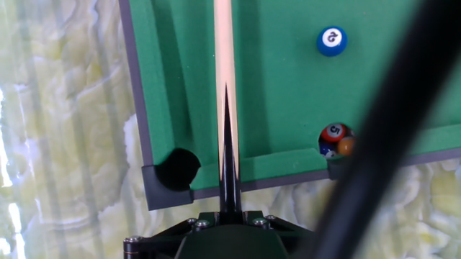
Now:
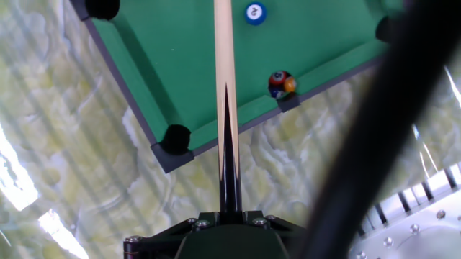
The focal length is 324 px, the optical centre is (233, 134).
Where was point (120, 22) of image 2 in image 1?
[160, 3]
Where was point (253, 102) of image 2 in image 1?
[294, 152]
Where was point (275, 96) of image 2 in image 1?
[325, 155]
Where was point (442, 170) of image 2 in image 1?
out of view
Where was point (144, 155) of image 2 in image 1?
[134, 177]
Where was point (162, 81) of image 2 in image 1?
[187, 90]
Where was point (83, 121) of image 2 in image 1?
[79, 112]
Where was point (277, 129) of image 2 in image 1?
[311, 199]
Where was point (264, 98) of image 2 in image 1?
[311, 152]
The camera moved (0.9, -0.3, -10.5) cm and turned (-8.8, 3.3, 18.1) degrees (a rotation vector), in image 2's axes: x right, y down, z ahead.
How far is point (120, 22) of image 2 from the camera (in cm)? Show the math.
Same point in image 1: (160, 3)
Lens distortion: small
With the camera's turn undone = (160, 3) rotated by (8.8, -3.3, -18.1) degrees = (85, -25)
Parallax in y = -25 − 22 = -47 px
Pixels from centre = -25 − 134 = -159 px
Depth = (focal length × move down − pixels from centre × move ahead) / parallax = (324 × (-0.3) − (-159) × (-10.5)) / (-47) = (-97.2 − 1669.5) / (-47) = -1766.7 / (-47) = 37.6 cm
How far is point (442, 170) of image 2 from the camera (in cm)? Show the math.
Same point in image 1: out of view, so can't triangulate
Depth by eye ≈ 49.3 cm
